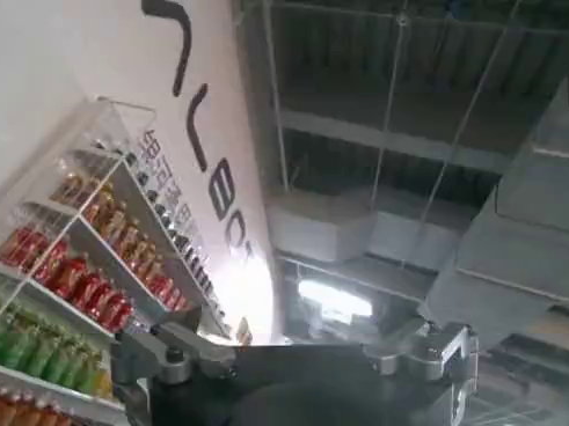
What's the z-distance of pixel [279, 122] from the camera? Use a full sentence.
In this image, the depth of pixel [279, 122] is roughly 3.93 m.
Which is the more distant of pixel [141, 274] and pixel [230, 184]? Use a full sentence.
For pixel [141, 274] versus pixel [230, 184], the deeper object is pixel [230, 184].
what is distance of pixel [205, 156] to the camera
Use a full sentence.
The camera is separated from pixel [205, 156] by 3.20 m.
which of pixel [224, 50] and pixel [254, 173] does the camera see from farther away
Use a full sentence.
When pixel [224, 50] and pixel [254, 173] are compared by camera distance, the farther is pixel [254, 173].
Between pixel [452, 80] and pixel [224, 50], how far is it? Use a full sentence.
The Euclidean distance from pixel [224, 50] to pixel [452, 80] measures 2.10 m.
